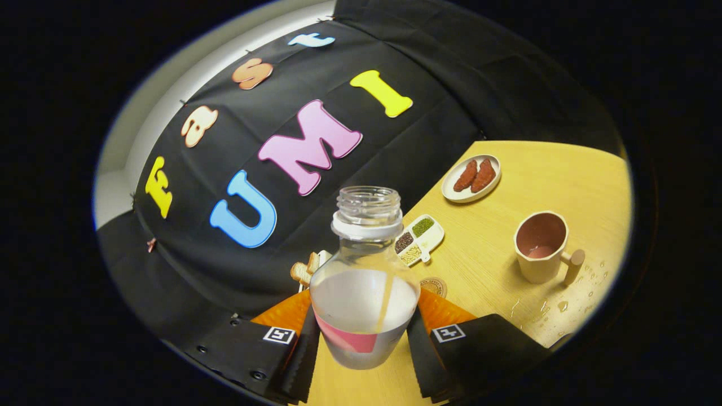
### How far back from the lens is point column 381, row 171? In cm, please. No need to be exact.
About 71 centimetres from the camera.

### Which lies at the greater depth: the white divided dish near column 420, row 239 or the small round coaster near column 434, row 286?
The white divided dish is the farther one.

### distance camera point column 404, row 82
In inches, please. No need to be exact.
26 inches from the camera.

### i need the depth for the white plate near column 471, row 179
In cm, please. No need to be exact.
The depth is 49 centimetres.

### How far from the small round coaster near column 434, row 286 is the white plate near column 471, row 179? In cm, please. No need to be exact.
I get 37 centimetres.

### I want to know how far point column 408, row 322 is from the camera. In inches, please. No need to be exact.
Its depth is about 4 inches.

